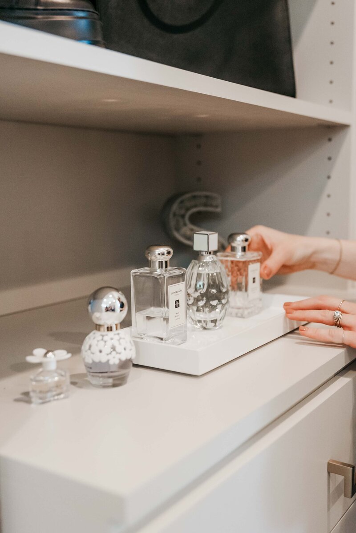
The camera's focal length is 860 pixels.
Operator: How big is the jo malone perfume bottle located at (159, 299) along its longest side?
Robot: approximately 12.0 centimeters
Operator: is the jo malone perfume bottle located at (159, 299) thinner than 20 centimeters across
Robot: yes
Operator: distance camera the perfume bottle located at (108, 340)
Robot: approximately 97.8 centimeters
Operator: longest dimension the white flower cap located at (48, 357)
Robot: approximately 4.9 centimeters
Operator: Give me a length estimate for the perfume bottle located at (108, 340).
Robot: approximately 11.3 centimeters
